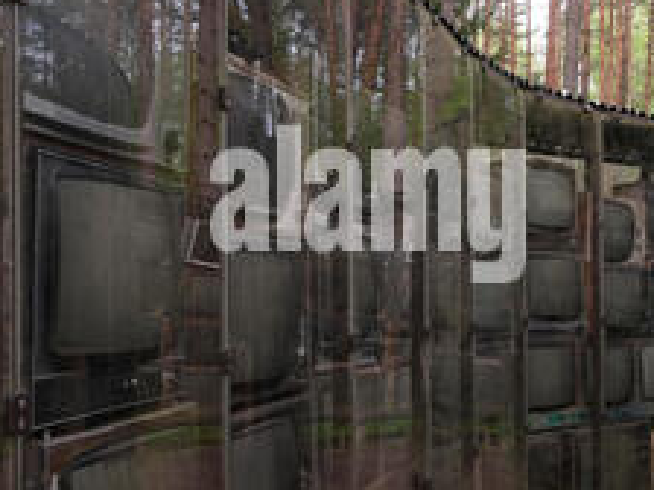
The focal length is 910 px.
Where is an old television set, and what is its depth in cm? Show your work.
Pixel: (100, 287)
Opposite edges: (97, 412), (106, 167)
Size in pixels = √((106 - 97)² + (412 - 167)²) = 245 px
Actual size ≈ 44.3 cm
Distance = focal length × actual size / size in pixels = 910 × 44.3 / 245 = 164.5 cm
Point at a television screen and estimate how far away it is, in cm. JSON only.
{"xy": [83, 24], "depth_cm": 162.4}
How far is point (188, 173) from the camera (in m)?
1.882
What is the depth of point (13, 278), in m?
1.468
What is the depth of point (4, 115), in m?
1.468
